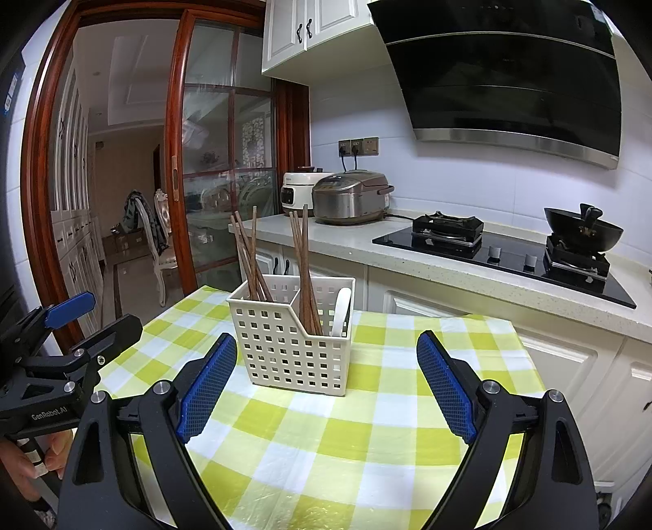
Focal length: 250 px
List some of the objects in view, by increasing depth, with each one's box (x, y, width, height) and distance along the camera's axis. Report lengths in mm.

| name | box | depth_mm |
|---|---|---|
| yellow checkered tablecloth | [100, 287, 444, 243] | 228 |
| white plastic basket | [227, 275, 128, 121] | 304 |
| brown wooden chopstick | [294, 212, 21, 123] | 323 |
| white spoon | [330, 287, 22, 50] | 331 |
| brown wooden chopstick | [297, 210, 19, 125] | 339 |
| silver rice cooker | [313, 170, 81, 55] | 945 |
| white rice cooker | [280, 167, 53, 49] | 1171 |
| white dining chair | [135, 199, 43, 108] | 1965 |
| white dining chair | [154, 188, 18, 57] | 2628 |

